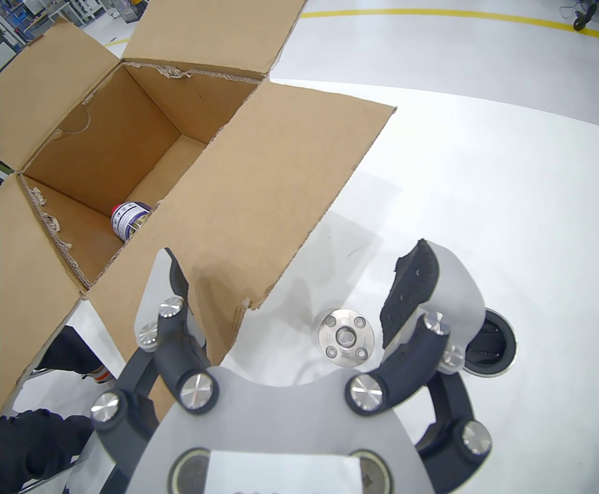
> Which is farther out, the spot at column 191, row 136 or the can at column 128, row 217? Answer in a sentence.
Between the spot at column 191, row 136 and the can at column 128, row 217, the one lying at greater depth is the spot at column 191, row 136.
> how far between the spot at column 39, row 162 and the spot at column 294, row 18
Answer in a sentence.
The direct distance between the spot at column 39, row 162 and the spot at column 294, row 18 works out to 15.4 inches.
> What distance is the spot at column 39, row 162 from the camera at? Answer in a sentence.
The camera sees the spot at column 39, row 162 at a depth of 12.0 inches.
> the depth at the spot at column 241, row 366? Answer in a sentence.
The image puts the spot at column 241, row 366 at a depth of 10.7 inches.
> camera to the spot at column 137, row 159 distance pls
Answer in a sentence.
Along the camera's viewing axis, the spot at column 137, row 159 is 16.1 inches out.
